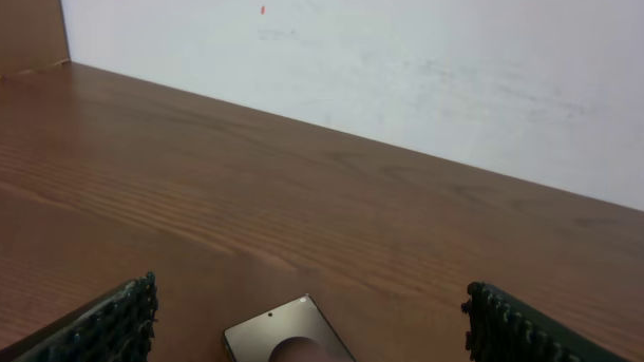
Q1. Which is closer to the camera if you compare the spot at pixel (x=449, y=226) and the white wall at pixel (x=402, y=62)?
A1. spot at pixel (x=449, y=226)

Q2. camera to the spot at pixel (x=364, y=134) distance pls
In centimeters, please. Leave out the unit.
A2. 61.3

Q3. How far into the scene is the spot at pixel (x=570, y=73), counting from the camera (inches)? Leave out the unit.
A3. 20.7

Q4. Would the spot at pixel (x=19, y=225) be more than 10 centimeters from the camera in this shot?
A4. Yes

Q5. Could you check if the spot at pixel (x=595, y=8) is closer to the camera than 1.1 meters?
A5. Yes

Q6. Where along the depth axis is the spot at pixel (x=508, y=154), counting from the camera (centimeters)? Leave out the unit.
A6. 60.3

